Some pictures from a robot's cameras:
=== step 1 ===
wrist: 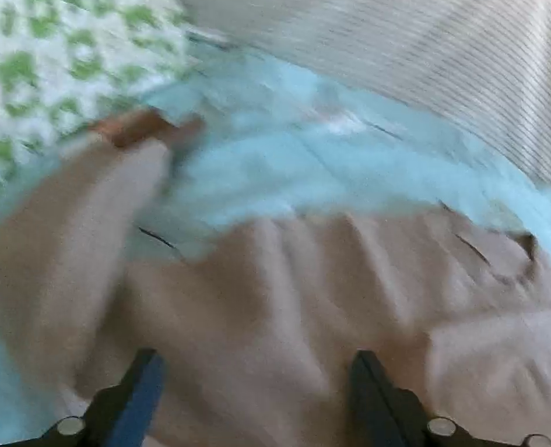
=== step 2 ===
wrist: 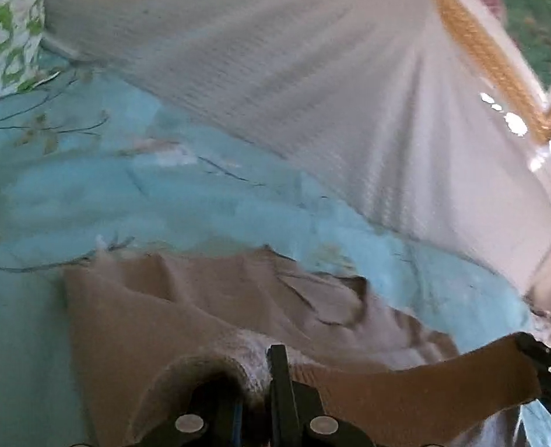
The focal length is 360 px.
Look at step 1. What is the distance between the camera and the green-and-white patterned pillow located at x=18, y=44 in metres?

0.187

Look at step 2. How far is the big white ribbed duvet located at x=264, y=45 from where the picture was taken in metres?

0.405

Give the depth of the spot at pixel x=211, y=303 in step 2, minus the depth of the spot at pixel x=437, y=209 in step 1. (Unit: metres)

-0.095

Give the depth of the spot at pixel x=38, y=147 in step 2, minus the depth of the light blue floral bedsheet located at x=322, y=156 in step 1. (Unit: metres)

-0.093

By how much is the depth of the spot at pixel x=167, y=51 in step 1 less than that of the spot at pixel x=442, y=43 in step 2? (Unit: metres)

0.128

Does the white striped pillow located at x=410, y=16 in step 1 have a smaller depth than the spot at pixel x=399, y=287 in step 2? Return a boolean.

true

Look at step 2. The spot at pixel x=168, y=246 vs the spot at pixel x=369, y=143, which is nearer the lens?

spot at pixel x=168, y=246

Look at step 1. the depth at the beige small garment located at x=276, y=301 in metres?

0.210

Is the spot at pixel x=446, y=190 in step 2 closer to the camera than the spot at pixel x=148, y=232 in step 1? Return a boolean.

false

